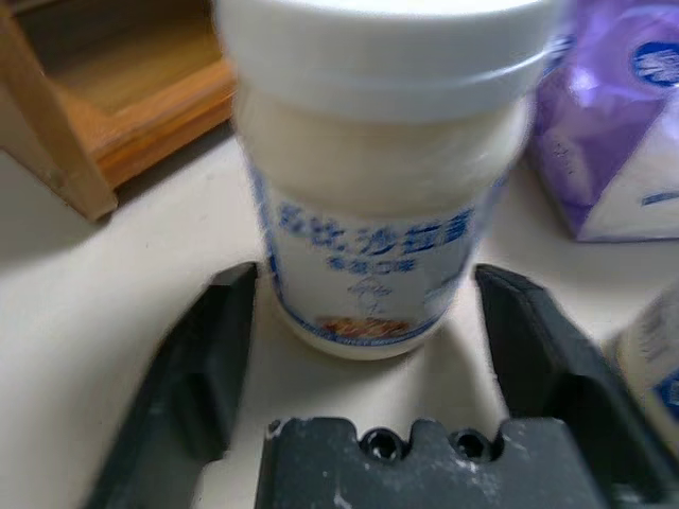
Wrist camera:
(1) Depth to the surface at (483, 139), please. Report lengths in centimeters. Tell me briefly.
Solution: 7cm.
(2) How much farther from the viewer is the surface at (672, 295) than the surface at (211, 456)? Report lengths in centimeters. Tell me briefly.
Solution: 2cm.
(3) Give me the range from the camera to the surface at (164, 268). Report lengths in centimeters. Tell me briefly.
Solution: Estimated at 14cm.
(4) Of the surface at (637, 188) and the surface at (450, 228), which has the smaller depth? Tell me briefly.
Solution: Going with the surface at (450, 228).
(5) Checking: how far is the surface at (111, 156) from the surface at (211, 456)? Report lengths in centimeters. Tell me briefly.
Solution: Approximately 12cm.
